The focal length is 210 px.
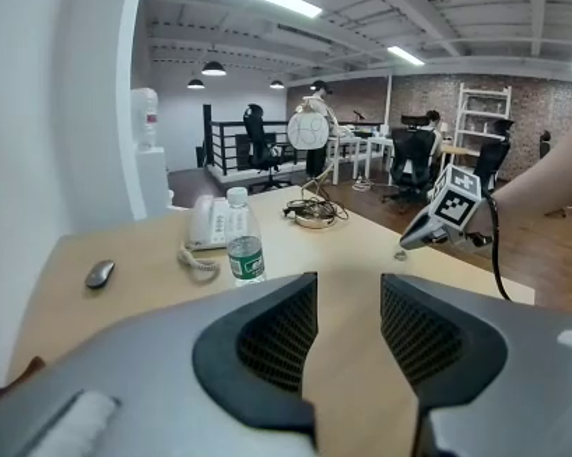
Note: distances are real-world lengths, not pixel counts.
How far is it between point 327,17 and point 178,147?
4405 millimetres

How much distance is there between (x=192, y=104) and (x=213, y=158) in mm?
1991

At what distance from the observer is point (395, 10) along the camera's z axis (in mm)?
1811

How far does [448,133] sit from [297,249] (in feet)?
15.379

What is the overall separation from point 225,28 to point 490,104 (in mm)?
5682

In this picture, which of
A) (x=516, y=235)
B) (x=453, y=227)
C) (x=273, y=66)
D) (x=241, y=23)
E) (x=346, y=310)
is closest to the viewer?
(x=453, y=227)

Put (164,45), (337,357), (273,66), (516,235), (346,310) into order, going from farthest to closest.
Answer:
(273,66)
(164,45)
(516,235)
(346,310)
(337,357)

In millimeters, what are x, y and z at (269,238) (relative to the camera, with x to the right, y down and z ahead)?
(-50, 29, 649)

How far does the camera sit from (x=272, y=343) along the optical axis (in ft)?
0.274

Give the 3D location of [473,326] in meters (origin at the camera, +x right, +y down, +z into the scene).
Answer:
(0.049, 0.031, 0.044)

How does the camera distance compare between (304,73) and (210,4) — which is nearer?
(210,4)

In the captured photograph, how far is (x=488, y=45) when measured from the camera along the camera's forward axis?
1756 mm

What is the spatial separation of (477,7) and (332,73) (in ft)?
12.898

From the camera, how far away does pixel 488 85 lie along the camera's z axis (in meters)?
2.218

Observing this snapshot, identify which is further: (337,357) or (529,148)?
(529,148)

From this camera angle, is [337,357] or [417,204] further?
[417,204]

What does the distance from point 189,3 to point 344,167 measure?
3.785 meters

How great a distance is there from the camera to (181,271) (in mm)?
530

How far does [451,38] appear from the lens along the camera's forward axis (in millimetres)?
1852

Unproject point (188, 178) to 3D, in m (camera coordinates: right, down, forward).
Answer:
(-1.910, -0.887, 4.014)

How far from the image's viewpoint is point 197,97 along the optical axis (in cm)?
459.9

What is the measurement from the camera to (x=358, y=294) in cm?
43.8

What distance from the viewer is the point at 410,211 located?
2.313 meters
